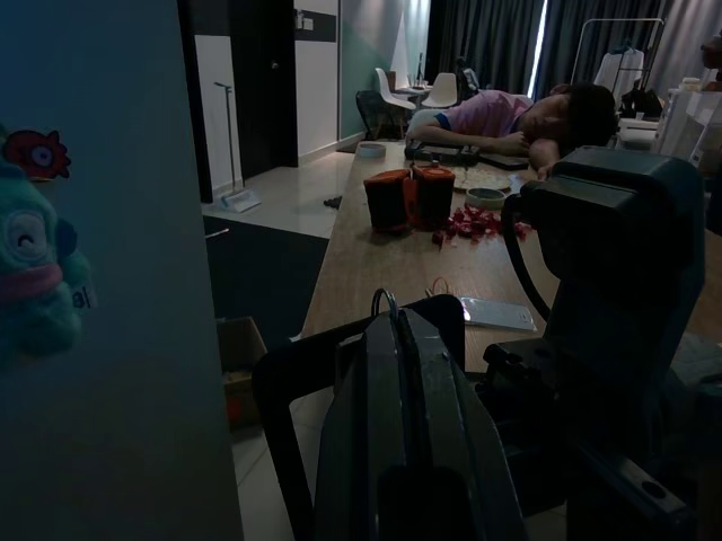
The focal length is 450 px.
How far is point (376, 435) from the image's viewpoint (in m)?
0.07

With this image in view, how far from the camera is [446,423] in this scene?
72mm

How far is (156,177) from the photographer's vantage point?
12.77 inches

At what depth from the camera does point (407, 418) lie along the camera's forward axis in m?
0.07

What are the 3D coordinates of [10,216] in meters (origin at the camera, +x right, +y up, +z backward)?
(-0.165, 0.026, -0.209)

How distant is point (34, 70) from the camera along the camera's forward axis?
23.5cm

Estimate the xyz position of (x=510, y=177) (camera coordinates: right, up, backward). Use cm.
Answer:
(34.7, 22.1, -104.8)

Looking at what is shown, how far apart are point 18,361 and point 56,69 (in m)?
0.17

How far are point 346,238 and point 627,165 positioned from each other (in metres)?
0.59

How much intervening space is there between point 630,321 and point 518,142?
112.1cm

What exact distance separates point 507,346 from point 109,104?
0.27 m

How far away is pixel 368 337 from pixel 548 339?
0.13m

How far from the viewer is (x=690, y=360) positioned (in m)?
0.20

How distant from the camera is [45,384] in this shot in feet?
0.89

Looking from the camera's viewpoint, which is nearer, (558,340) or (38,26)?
(558,340)

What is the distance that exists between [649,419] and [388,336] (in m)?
0.12

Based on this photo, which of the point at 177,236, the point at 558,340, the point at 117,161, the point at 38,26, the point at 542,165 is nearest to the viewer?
the point at 558,340

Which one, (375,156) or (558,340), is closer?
(558,340)

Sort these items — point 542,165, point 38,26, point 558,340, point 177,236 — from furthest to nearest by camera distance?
point 542,165, point 177,236, point 38,26, point 558,340

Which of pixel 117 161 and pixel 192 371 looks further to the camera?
pixel 192 371

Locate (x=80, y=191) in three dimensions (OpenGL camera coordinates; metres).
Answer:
(-0.169, 0.049, -0.269)

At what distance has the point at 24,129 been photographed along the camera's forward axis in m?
0.24

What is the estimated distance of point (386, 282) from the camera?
1.962 ft
